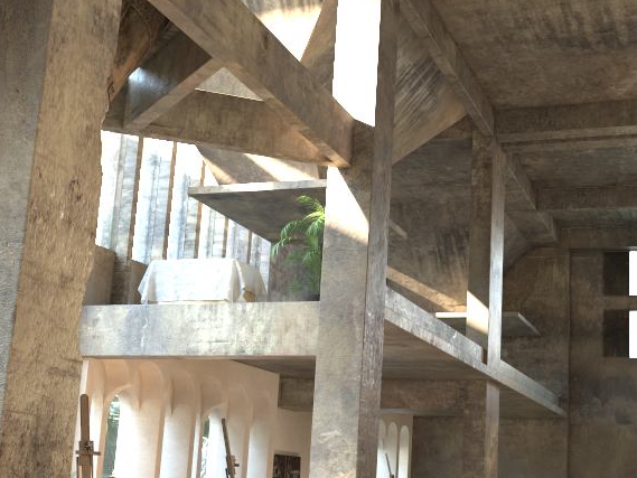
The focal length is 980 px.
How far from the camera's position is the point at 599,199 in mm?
24138

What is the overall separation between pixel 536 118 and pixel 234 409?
27.1 feet

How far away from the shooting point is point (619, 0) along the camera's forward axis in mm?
15308

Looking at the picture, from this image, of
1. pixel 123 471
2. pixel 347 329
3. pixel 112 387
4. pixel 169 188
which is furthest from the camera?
pixel 123 471

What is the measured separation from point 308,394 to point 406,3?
8.54 m

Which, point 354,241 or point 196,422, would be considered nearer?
point 354,241

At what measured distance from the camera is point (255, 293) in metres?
14.7

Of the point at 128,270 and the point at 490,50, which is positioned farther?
the point at 490,50

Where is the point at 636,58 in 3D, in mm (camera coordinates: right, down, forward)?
(5631, -3202, 17195)

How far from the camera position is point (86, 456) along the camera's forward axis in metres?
5.41

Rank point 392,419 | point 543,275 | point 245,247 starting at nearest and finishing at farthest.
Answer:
point 245,247 → point 392,419 → point 543,275

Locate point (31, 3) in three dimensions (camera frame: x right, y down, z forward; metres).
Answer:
(-1.63, -1.34, 5.95)

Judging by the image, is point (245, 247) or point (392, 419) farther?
point (392, 419)

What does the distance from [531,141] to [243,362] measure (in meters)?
7.51

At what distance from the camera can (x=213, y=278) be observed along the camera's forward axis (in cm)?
1423

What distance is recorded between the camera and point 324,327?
40.2ft

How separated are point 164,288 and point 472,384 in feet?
23.0

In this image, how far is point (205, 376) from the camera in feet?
55.8

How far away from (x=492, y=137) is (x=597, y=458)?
36.9 feet

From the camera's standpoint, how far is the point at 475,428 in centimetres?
1847

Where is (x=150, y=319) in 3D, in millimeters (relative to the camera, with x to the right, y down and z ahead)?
(-2277, 1111, 13698)

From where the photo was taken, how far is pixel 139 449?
15.6m

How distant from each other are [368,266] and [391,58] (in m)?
3.01
